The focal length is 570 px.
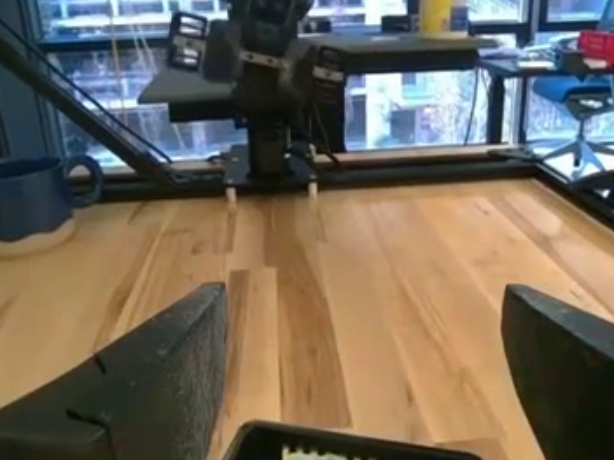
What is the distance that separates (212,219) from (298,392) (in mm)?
341

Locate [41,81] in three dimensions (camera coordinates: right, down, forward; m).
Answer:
(-0.338, -0.189, 0.724)

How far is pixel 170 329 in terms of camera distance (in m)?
0.086

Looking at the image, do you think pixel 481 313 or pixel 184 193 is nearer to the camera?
pixel 481 313

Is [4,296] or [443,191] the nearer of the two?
[4,296]

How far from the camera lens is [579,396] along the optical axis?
0.265 feet

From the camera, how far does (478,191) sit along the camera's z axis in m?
0.742

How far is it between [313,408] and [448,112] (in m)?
2.829

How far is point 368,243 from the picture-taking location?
23.57 inches

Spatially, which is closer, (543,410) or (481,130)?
(543,410)

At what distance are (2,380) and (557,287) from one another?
1.460 ft

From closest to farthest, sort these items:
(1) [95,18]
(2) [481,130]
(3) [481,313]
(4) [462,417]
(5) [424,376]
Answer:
(4) [462,417], (5) [424,376], (3) [481,313], (2) [481,130], (1) [95,18]

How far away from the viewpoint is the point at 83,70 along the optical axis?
337.0cm

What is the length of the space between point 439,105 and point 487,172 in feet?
7.605

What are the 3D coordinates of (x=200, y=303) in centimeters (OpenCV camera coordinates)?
(-1.8, 1.2, 9.8)

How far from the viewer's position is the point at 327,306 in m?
0.482

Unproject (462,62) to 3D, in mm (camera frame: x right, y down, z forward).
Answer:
(340, -365, 1219)

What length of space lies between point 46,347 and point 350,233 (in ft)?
1.060

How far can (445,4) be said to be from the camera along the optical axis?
1.200m

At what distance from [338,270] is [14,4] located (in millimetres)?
3405

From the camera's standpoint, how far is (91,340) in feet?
1.474

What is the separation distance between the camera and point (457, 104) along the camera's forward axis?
297.5 centimetres

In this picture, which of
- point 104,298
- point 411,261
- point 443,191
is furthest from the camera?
point 443,191
